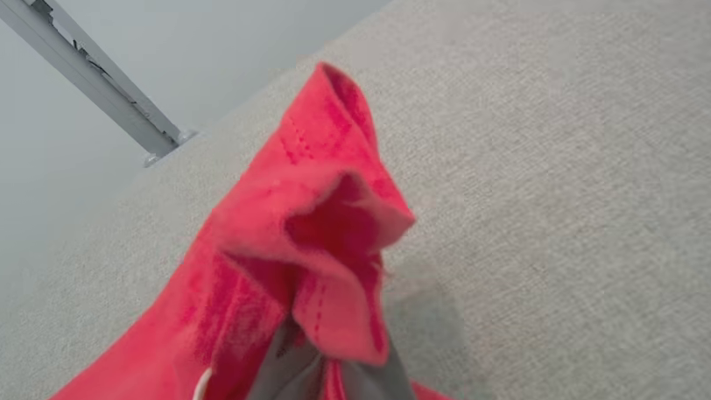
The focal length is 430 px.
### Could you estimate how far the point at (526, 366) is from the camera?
5.6 in.

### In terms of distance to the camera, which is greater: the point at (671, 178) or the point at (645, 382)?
The point at (671, 178).

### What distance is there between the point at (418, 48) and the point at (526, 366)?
8.7 in.

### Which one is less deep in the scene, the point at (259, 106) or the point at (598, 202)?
The point at (598, 202).

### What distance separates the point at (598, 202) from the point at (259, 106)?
10.5 in.

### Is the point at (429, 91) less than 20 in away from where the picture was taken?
Yes.

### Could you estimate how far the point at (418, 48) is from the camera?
11.8 in.

